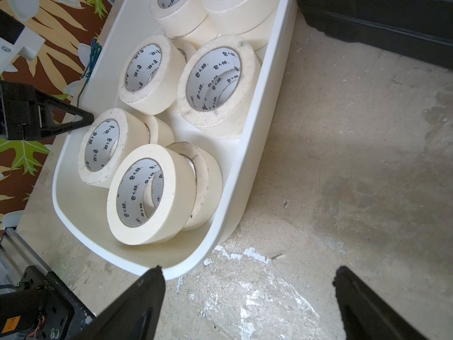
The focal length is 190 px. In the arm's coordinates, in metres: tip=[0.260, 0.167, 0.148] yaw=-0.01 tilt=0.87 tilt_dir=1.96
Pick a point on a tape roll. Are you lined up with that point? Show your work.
Tape roll: pixel (154, 215)
Spot straight below the gripper: (297, 256)
Offset right in the image ≈ -0.144 m
Offset up in the image ≈ 0.039 m
Image right, in the arm's axes = (cos(yaw), sin(yaw)) = (cos(-0.01), sin(-0.01)) = (1.000, -0.010)
Image up, in the arm's axes = (-sin(yaw), cos(yaw)) = (0.010, 1.000)
Move = offset right × image right + offset up × image up = -0.144 × (1.000, -0.010) + 0.039 × (0.010, 1.000) = (-0.144, 0.040) m
New position = tip + move = (0.260, 0.167) + (-0.144, 0.040) = (0.116, 0.207) m
Length of the move = √((-0.144)² + 0.040²) = 0.149 m
Lined up (within 0.02 m)? 0.149 ≥ 0.02, so no
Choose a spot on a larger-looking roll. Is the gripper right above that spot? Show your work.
Larger-looking roll: pixel (155, 77)
Spot straight below the gripper: (297, 256)
Offset right in the image ≈ -0.171 m
Offset up in the image ≈ 0.222 m
Image right, in the arm's axes = (cos(yaw), sin(yaw)) = (cos(-0.01), sin(-0.01)) = (1.000, -0.010)
Image up, in the arm's axes = (-sin(yaw), cos(yaw)) = (0.010, 1.000)
Move = offset right × image right + offset up × image up = -0.171 × (1.000, -0.010) + 0.222 × (0.010, 1.000) = (-0.169, 0.224) m
New position = tip + move = (0.260, 0.167) + (-0.169, 0.224) = (0.091, 0.391) m
Length of the move = √((-0.169)² + 0.224²) = 0.281 m
Lined up (within 0.02 m)? 0.281 ≥ 0.02, so no
